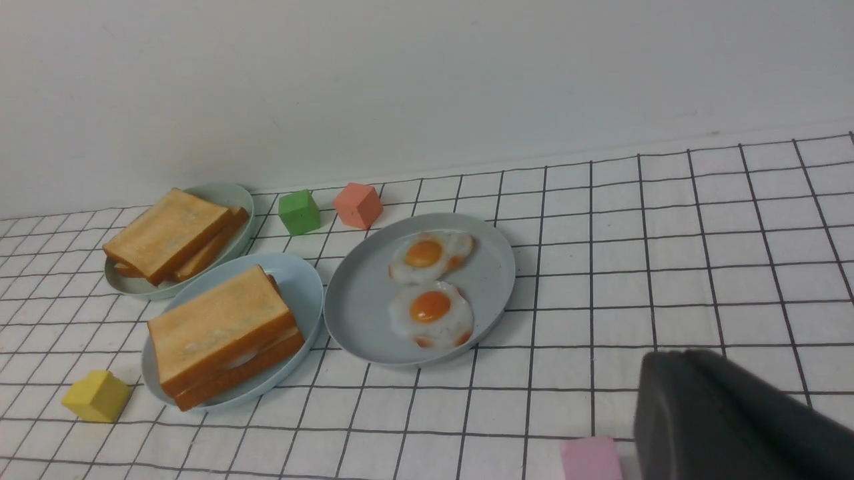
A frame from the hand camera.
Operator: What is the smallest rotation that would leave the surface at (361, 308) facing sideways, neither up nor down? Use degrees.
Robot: 88
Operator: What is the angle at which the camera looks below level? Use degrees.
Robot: 42
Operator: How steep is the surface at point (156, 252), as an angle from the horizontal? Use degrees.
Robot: 0
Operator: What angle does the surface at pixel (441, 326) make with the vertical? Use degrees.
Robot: 88
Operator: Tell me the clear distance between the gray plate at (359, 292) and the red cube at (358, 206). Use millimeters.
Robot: 38
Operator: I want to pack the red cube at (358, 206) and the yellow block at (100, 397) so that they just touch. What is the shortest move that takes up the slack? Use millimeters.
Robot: 267
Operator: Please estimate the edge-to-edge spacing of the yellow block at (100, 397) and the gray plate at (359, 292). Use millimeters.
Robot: 202
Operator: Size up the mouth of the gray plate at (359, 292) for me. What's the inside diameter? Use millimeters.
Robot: 174
